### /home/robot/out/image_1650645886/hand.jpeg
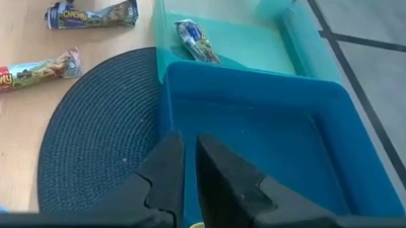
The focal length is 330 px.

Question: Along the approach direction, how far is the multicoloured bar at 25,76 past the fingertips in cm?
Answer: 27.6 cm

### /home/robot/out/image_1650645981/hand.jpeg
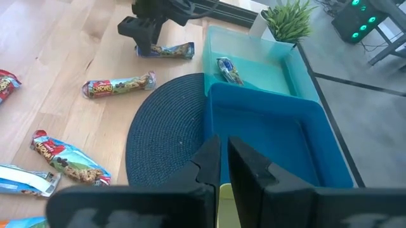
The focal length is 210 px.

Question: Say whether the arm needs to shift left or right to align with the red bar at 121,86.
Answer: Left

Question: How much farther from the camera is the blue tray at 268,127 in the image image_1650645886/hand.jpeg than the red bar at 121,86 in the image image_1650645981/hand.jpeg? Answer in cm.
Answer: 8.6 cm

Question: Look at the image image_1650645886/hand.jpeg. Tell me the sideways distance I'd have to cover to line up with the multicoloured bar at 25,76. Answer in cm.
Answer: 16.7 cm left

